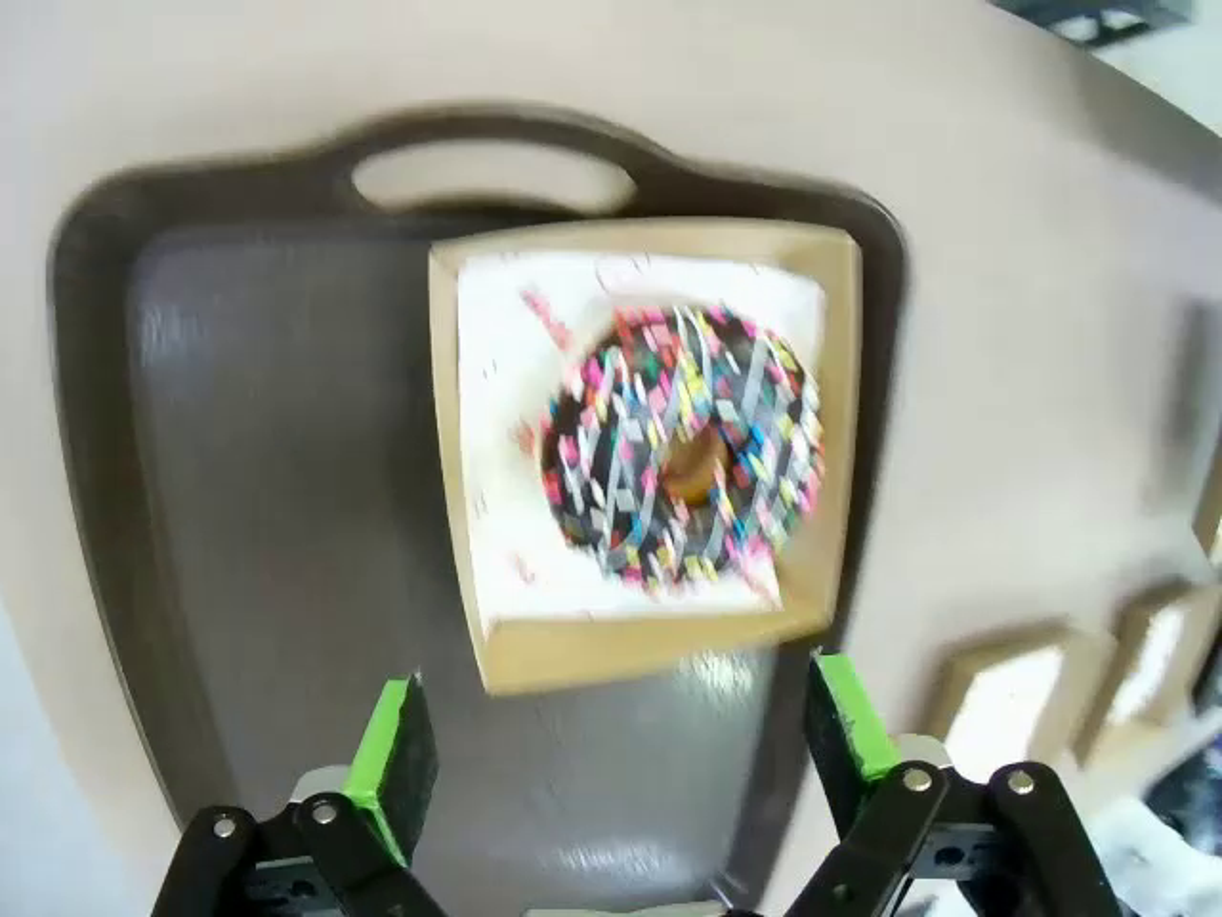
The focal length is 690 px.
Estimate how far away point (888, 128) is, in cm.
23.1
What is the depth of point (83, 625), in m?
0.217
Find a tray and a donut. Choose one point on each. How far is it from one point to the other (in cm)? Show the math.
Tray: at (239, 304), depth ≈ 19.7 cm
Donut: at (680, 444), depth ≈ 20.3 cm
Difference across the image ≈ 14.8 cm
Depth difference = 20.3 - 19.7 = 0.6 cm
Total distance = √(difference across the image² + depth difference²) = √(14.8² + 0.6²) = 14.8 cm
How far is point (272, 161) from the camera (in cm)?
16.6
